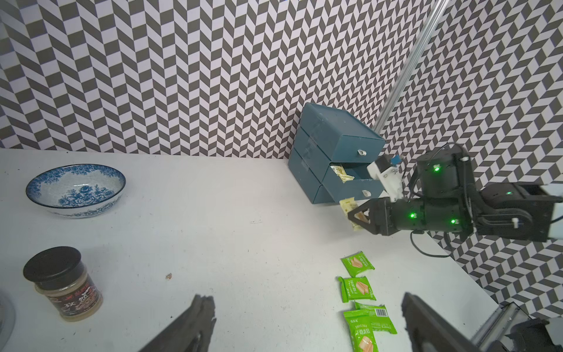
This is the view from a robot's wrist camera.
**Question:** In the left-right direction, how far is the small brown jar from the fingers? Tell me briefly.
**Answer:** From here, 11.2 inches to the left.

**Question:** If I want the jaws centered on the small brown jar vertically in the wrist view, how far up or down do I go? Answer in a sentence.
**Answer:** Offset is 5.9 inches down.

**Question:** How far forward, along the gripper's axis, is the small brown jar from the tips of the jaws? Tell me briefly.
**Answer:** About 4.1 inches along the axis.

